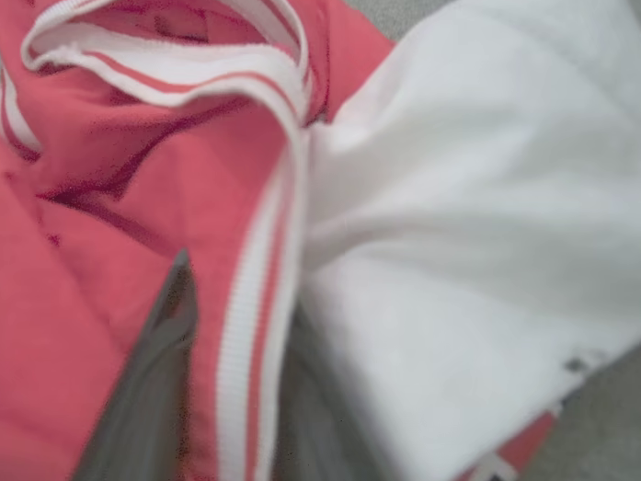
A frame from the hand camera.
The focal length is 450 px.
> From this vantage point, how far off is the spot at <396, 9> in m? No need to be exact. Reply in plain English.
It's roughly 0.20 meters from the lens.
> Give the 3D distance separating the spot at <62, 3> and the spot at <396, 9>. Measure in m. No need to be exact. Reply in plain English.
Approximately 0.14 meters.
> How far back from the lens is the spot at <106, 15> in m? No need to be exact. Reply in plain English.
I'd estimate 0.11 meters.
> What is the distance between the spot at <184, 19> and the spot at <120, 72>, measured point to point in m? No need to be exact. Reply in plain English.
About 0.03 meters apart.
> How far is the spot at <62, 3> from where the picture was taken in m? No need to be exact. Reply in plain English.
It's roughly 0.12 meters from the lens.
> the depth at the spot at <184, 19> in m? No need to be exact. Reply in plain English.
I'd estimate 0.12 meters.
